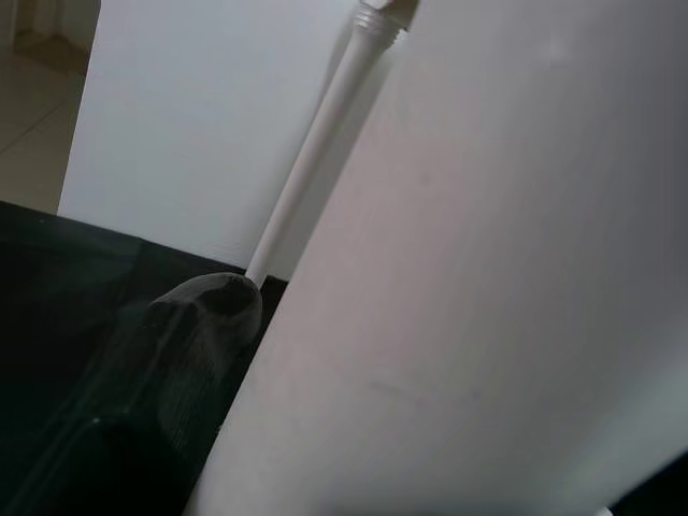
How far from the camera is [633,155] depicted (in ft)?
0.15

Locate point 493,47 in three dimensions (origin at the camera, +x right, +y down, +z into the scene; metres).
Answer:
(0.016, -0.023, 0.049)

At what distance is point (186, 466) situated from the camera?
0.206 ft

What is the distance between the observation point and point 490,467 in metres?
0.06

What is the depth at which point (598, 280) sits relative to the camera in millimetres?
49

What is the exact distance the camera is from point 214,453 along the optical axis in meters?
0.06

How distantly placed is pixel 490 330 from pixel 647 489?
37mm

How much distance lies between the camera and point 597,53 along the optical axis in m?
0.04

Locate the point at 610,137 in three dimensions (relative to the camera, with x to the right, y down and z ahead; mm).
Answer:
(28, -13, 46)

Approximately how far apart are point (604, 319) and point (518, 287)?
11mm

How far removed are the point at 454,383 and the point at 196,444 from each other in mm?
39

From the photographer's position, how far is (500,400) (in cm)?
5.3

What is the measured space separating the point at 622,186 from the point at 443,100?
0.02 meters

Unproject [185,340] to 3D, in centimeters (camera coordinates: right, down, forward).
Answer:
(-2.4, 1.3, 6.5)

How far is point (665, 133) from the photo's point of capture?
0.04 meters

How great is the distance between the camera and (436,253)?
0.05 meters

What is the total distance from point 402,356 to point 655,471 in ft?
0.13

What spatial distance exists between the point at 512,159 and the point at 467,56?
0.01 metres
